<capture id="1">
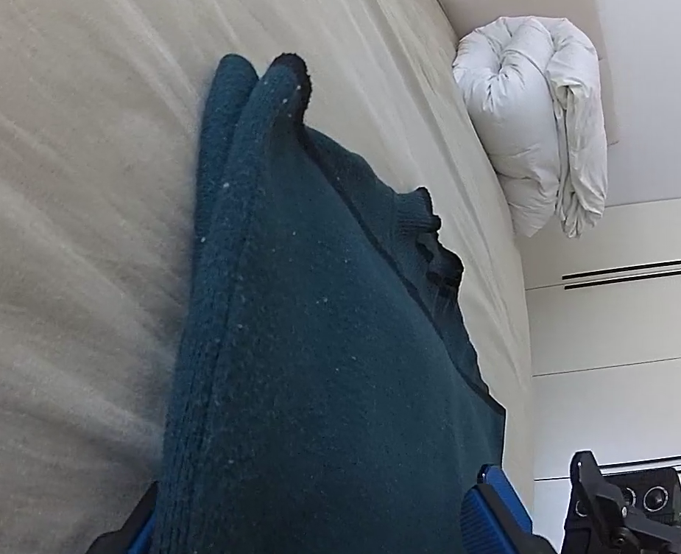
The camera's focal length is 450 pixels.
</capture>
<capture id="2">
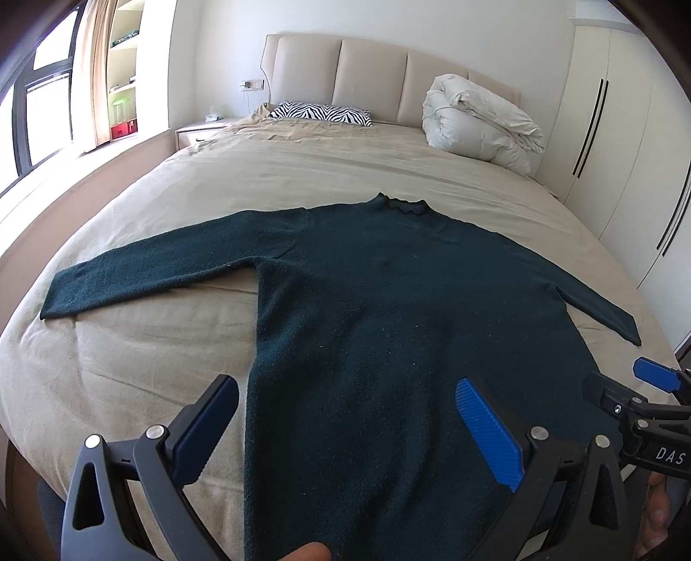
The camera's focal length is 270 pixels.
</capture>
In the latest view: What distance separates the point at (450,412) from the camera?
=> 0.22 m
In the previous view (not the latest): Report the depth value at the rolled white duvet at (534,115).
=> 1.12 m
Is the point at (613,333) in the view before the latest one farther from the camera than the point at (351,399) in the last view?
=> yes
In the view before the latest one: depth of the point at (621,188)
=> 2.18 m
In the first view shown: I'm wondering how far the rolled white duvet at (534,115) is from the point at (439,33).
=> 0.37 m
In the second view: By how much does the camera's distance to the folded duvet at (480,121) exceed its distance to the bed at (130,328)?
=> 0.77 m
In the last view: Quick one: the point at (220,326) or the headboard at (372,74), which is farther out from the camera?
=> the headboard at (372,74)
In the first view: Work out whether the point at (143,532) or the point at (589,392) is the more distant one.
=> the point at (589,392)
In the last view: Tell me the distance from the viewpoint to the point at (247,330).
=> 0.26 m
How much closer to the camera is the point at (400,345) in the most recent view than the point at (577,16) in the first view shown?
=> 1.13 m
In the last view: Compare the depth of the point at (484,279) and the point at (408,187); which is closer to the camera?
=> the point at (484,279)
